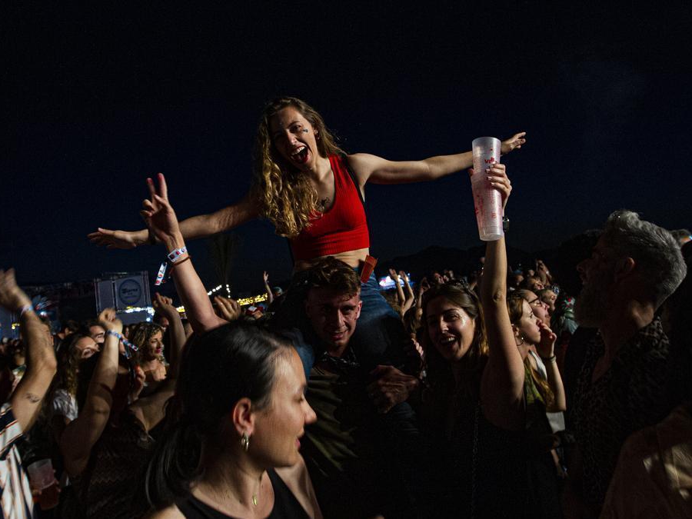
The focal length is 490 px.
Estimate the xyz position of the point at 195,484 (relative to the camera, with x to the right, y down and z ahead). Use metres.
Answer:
(-0.50, 0.76, 1.64)

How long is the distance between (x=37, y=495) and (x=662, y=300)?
13.0 ft

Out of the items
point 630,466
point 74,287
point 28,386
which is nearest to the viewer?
point 630,466

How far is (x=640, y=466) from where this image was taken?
4.74 feet

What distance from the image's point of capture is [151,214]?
247 centimetres

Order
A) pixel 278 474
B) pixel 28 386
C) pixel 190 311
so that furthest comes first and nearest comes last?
pixel 28 386 > pixel 190 311 > pixel 278 474

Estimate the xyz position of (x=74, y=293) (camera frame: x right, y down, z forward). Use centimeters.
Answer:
(-1640, 204, 2969)

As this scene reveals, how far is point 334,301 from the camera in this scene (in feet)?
8.39

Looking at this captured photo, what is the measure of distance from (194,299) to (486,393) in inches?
59.2

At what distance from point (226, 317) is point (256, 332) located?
1.36 meters

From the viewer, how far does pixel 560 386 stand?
129 inches

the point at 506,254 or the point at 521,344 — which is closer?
the point at 506,254

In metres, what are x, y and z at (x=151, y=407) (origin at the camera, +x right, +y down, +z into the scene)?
(-1.29, 0.98, 3.27)

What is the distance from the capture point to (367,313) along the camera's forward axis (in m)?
2.72

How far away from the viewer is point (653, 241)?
204 centimetres

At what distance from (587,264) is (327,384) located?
4.72ft

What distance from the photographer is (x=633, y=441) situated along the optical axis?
1517 millimetres

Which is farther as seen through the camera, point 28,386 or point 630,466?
point 28,386

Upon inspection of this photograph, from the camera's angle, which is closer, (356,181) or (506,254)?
(506,254)

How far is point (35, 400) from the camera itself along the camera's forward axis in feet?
9.38

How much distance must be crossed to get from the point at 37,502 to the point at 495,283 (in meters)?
3.43

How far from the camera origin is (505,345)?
7.16ft

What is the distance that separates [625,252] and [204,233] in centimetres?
225
